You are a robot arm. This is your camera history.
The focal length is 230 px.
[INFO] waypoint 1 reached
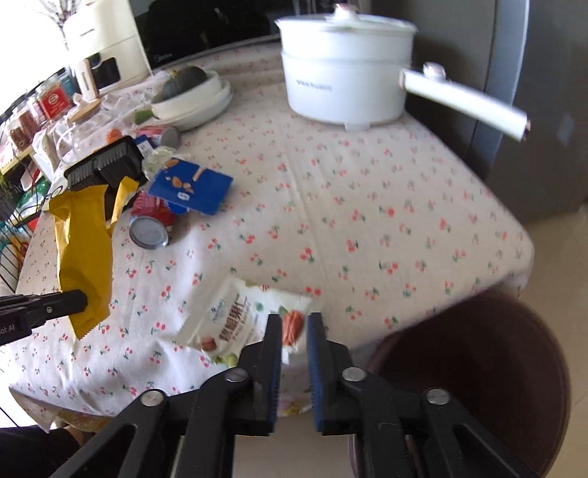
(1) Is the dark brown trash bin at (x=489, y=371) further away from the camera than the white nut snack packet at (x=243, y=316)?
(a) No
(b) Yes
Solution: (b) Yes
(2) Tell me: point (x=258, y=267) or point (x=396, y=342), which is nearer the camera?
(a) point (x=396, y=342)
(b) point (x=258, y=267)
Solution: (a) point (x=396, y=342)
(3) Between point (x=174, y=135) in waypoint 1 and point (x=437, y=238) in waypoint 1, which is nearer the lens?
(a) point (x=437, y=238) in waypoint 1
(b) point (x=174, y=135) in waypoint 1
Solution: (a) point (x=437, y=238) in waypoint 1
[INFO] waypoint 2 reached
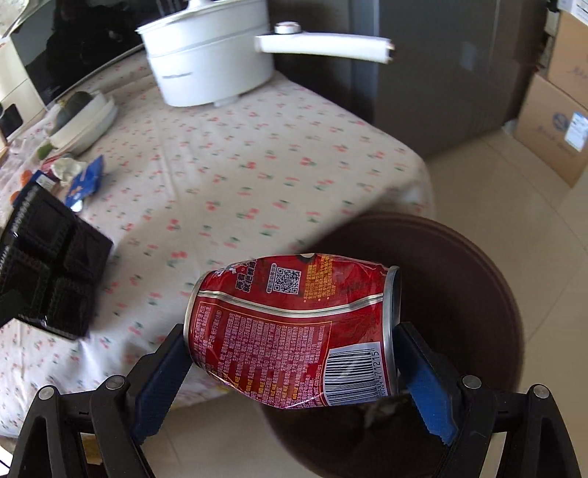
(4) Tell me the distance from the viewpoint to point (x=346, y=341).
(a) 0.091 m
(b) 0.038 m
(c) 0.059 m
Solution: (a) 0.091 m
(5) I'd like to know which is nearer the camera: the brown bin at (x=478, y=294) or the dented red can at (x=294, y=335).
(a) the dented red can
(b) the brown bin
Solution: (a) the dented red can
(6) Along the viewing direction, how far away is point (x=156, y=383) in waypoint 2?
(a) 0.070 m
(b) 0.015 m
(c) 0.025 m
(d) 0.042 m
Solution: (a) 0.070 m
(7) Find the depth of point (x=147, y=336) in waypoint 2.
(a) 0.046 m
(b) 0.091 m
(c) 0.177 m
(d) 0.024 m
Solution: (c) 0.177 m
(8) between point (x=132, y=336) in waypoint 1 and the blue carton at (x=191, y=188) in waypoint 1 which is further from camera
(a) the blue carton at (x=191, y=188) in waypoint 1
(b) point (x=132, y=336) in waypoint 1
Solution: (a) the blue carton at (x=191, y=188) in waypoint 1
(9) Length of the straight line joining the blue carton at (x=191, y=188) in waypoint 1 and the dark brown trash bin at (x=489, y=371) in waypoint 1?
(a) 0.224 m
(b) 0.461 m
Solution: (b) 0.461 m
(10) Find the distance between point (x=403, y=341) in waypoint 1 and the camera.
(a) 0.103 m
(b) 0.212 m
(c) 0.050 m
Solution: (b) 0.212 m
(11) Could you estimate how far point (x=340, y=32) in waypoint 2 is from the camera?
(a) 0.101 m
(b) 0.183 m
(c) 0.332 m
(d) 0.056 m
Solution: (c) 0.332 m
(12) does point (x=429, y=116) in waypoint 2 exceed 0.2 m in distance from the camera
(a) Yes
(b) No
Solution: (a) Yes
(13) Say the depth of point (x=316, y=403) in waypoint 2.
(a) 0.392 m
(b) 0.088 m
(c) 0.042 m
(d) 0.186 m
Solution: (b) 0.088 m
